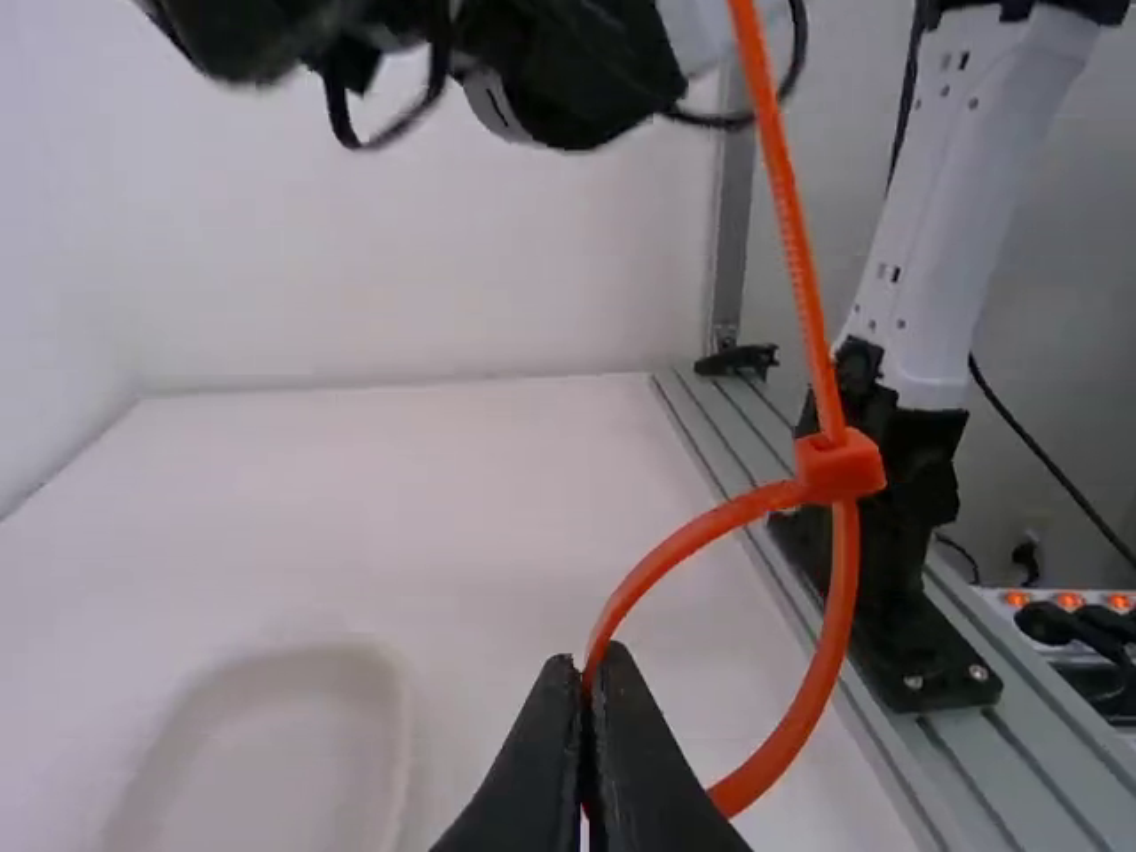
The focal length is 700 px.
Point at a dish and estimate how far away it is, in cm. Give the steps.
Pixel: (268, 712)
Edges: (151, 748), (409, 748)
Span in the image = 409 - 151 = 258 px
Actual span ~ 14.4 cm
Depth = focal length * actual span / span in the image = 700 * 14.4 / 258 = 39.1 cm
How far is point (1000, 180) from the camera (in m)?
0.343
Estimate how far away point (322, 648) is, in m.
0.429
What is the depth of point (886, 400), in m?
0.378
